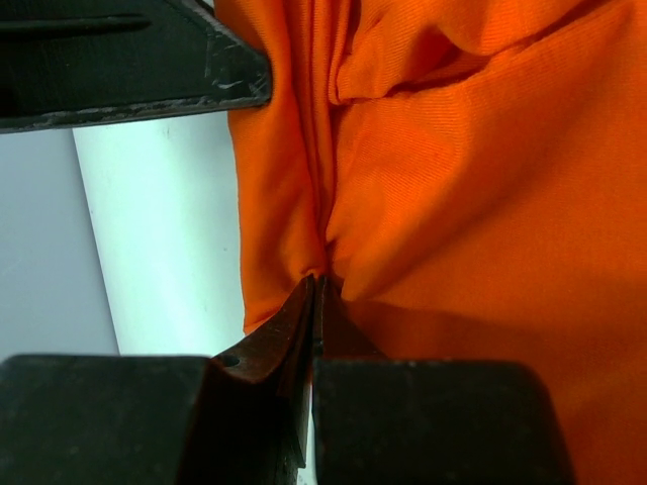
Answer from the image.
1. Range to the spot at pixel 510,32?
[A] 0.074 meters
[B] 0.049 meters
[A] 0.074 meters
2. Of the spot at pixel 179,112 and the spot at pixel 528,320, is the latter farther from the camera?
[A] Yes
[B] No
[B] No
3. Estimate how far from the lens the spot at pixel 431,159 is.
[A] 0.146 meters
[B] 0.090 meters
[B] 0.090 meters
4. Which is nearer to the camera, would you say: the spot at pixel 117,64 or the spot at pixel 571,205?
[A] the spot at pixel 571,205
[B] the spot at pixel 117,64
[A] the spot at pixel 571,205
5. distance from the spot at pixel 179,112 to the spot at pixel 510,32?
[A] 0.088 meters
[B] 0.173 meters
[A] 0.088 meters
6. Would you say the spot at pixel 278,263 sits under 0.3 meters away from the camera?
[A] Yes
[B] No
[A] Yes
